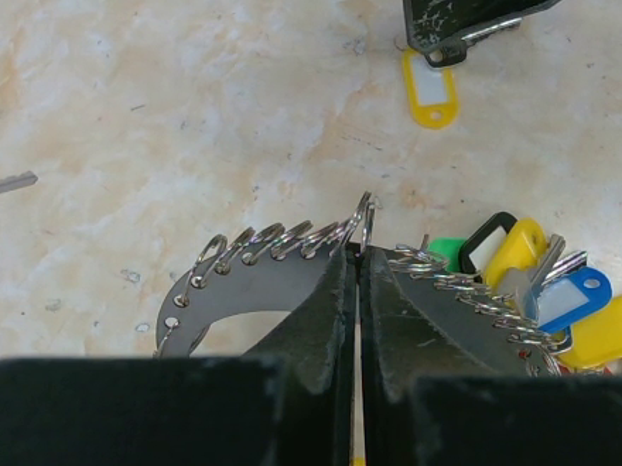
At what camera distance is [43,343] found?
25.8 cm

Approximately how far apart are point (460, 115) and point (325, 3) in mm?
100

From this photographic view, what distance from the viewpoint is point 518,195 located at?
228mm

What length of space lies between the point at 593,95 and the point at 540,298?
0.099 meters

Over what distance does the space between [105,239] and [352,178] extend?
12.0 centimetres

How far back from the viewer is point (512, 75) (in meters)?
0.247

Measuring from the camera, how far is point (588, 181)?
0.223m

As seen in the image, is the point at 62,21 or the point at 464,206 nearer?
the point at 464,206

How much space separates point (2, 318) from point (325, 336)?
226 mm

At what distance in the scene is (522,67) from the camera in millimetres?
248

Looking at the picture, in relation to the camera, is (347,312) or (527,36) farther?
(527,36)

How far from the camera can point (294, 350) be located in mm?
87

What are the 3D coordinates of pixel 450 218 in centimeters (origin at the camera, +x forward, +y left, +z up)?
(23.2, -6.0, 0.6)

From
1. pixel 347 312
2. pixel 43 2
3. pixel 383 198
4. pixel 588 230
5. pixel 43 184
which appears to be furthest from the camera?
pixel 43 2

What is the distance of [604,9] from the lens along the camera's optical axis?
9.75 inches

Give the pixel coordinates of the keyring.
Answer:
(273,242)

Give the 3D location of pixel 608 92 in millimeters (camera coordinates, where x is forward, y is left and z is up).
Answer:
(233, -134, 63)

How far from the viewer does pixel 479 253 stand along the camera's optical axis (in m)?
0.198
